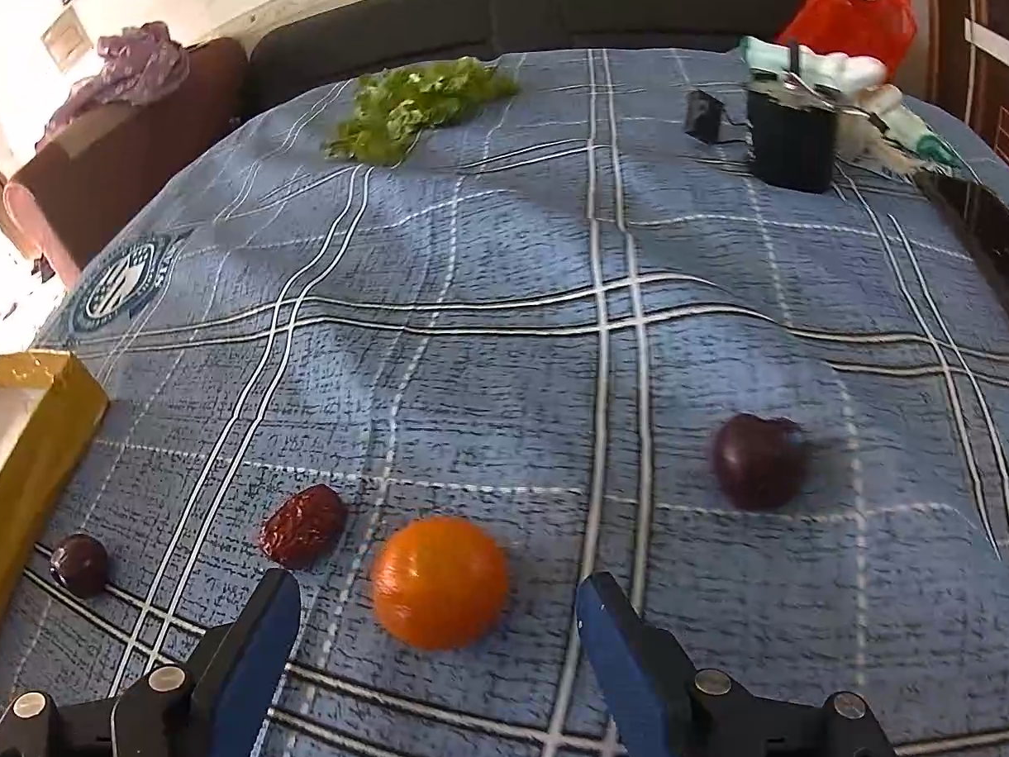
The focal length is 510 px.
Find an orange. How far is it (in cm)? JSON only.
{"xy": [441, 573], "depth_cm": 11.9}
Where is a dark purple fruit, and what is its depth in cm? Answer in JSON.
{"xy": [763, 458], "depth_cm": 11.6}
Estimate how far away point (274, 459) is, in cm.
19.1
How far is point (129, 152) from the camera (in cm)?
105.8
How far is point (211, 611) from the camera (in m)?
0.159
